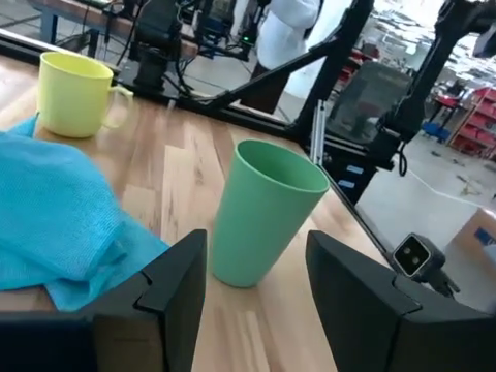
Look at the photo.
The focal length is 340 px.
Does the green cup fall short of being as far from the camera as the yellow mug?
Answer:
yes
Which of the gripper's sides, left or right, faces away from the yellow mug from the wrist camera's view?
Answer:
right
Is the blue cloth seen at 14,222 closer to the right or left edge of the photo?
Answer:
left
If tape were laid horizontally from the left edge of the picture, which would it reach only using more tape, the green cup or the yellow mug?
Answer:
the green cup
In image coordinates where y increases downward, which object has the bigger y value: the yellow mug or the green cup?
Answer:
the green cup
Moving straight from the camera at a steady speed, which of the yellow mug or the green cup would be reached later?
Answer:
the yellow mug
